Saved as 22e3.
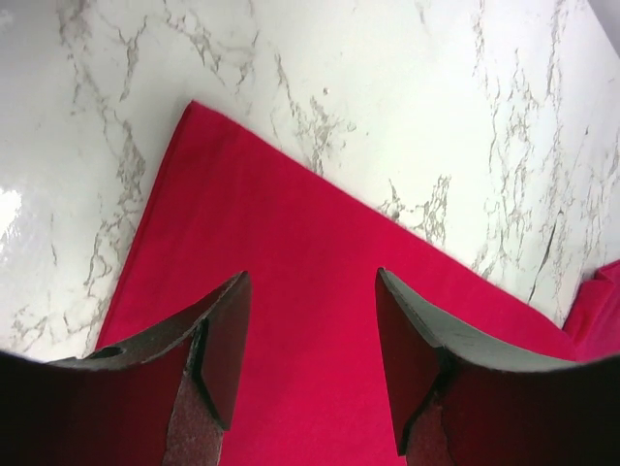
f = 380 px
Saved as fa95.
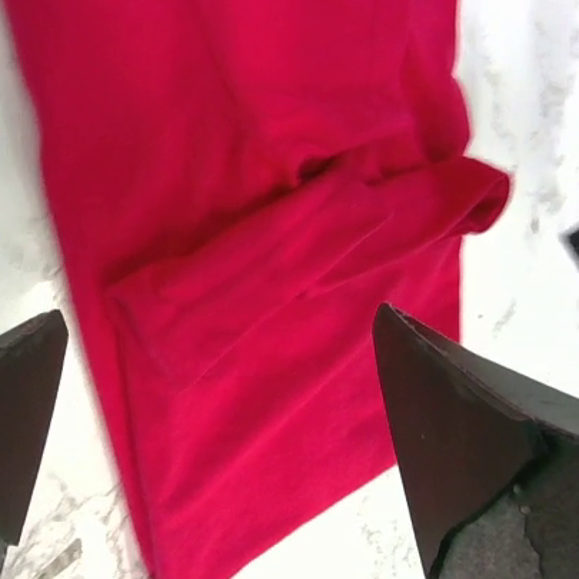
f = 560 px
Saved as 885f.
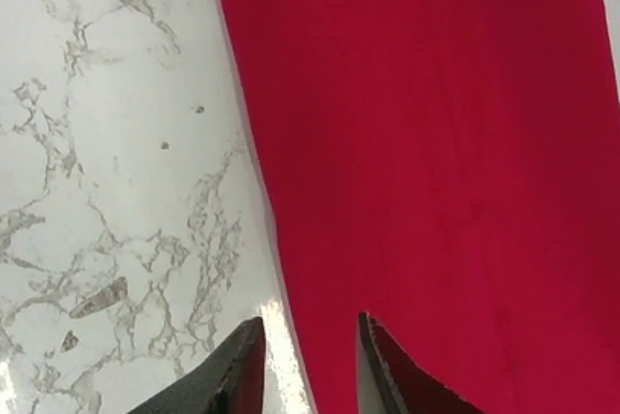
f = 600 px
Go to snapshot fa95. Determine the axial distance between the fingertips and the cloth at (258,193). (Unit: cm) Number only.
7.4
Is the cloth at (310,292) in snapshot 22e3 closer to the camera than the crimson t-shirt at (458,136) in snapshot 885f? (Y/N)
Y
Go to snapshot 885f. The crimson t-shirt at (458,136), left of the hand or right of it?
right
